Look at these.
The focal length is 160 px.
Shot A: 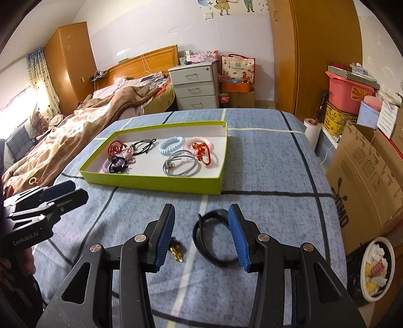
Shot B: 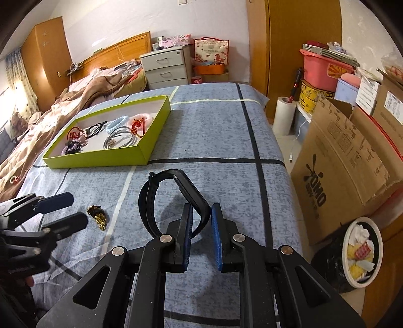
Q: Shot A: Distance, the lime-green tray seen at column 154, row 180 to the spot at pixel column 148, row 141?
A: 6.3 in
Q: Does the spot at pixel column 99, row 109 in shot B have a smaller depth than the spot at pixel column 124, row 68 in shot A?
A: yes
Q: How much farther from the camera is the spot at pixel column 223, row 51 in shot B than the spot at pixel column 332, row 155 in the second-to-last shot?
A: 26.2 in
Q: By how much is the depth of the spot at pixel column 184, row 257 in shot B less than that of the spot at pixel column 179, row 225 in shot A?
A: 4.3 in
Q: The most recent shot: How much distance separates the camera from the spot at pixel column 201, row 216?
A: 4.5 in
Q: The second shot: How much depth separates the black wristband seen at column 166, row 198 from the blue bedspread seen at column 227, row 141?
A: 1.8 in
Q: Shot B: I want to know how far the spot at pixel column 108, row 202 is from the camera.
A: 6.2 in
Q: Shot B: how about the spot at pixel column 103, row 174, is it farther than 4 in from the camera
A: yes
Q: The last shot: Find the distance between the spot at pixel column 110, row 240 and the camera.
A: 5.0 in
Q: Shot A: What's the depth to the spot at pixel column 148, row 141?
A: 13.0 in
